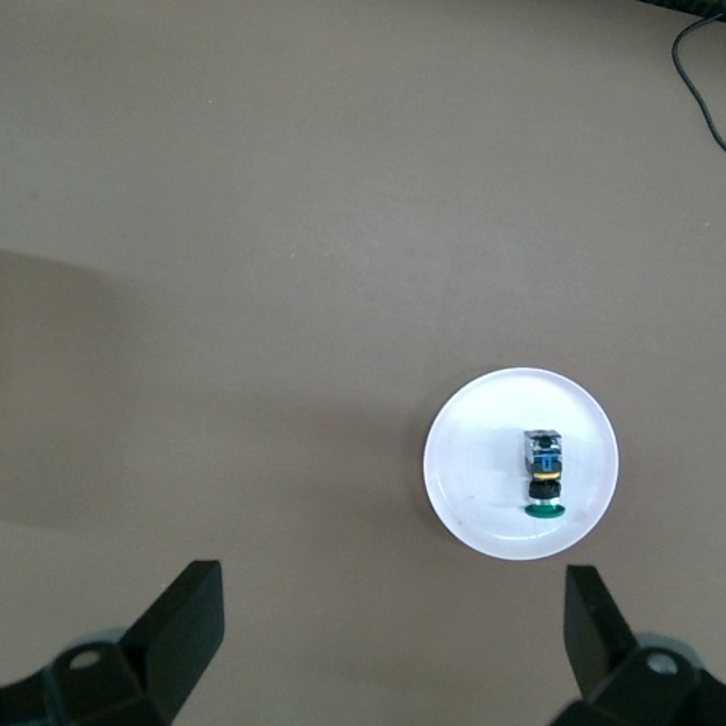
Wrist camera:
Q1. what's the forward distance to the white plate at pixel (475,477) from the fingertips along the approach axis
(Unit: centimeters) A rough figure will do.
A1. 39

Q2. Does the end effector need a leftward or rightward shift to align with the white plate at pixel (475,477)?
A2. right

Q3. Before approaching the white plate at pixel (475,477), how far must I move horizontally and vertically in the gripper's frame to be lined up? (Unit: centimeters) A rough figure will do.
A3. right 5, down 9

